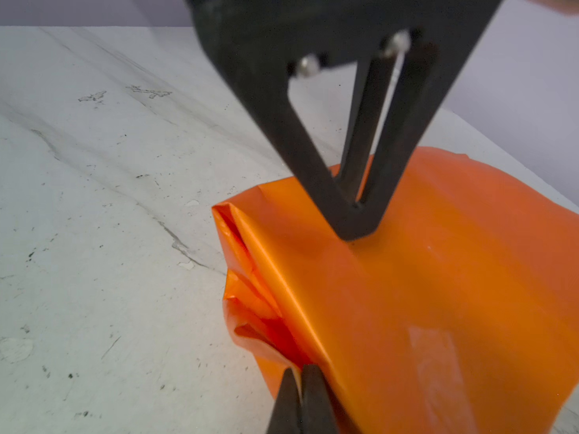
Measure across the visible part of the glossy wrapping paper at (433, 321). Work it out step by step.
Physical size ~ 14.8 cm
Edge pixels: (223, 202), (567, 398)
Size in the image = sqrt((567 - 223)**2 + (398 - 202)**2) = 396 px
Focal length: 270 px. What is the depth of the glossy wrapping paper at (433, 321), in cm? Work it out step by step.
Depth = focal length * physical size / size in the image = 270 * 14.8 / 396 = 10.1 cm
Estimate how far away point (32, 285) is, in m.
0.163
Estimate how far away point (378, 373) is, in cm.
8.5
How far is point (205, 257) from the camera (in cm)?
19.6
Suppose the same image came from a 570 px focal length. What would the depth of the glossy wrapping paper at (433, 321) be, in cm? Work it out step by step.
Depth = focal length * physical size / size in the image = 570 * 14.8 / 396 = 21.3 cm
